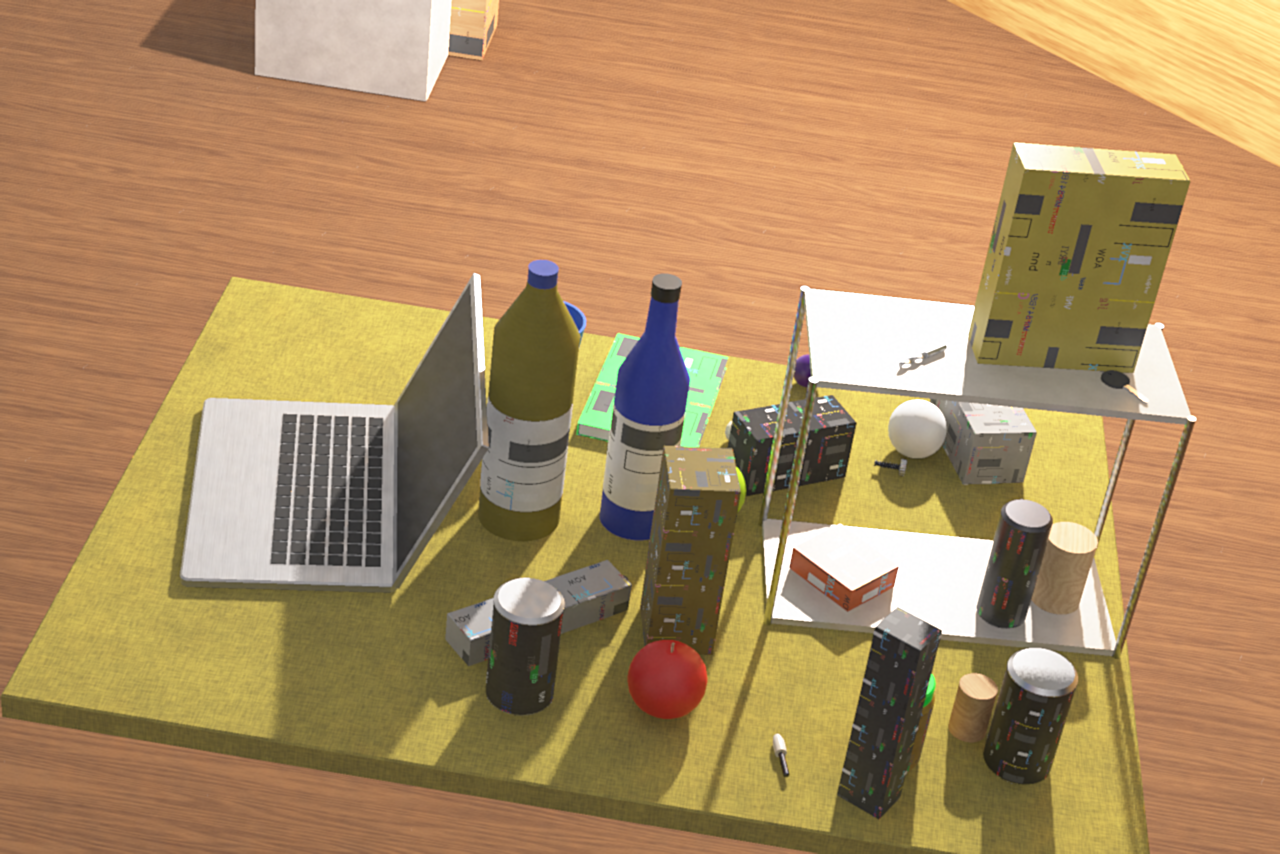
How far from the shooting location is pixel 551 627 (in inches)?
77.44

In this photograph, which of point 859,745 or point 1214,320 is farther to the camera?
point 1214,320

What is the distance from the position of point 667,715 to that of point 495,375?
39.2 cm

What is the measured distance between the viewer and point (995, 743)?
6.604ft

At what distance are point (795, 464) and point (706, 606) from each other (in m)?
0.17

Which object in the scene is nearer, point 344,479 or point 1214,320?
point 344,479

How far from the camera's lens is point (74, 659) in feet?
6.62

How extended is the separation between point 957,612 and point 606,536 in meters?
0.38

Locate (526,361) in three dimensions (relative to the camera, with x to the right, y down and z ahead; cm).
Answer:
(-11.3, -6.5, 211.3)

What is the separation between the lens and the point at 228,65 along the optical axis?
4538 millimetres

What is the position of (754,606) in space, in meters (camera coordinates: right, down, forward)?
(0.119, 0.186, 2.198)

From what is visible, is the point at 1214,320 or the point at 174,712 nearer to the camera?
the point at 174,712

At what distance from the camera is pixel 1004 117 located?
475.6 cm

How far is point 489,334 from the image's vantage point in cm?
256.3

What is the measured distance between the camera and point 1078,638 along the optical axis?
2201 mm

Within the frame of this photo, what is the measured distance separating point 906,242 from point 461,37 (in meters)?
1.13

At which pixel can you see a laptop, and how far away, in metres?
(338, 476), 2.279 metres

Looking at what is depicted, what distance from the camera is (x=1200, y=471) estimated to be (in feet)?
12.10

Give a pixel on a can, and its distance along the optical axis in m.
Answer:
[524,646], 1.969 m
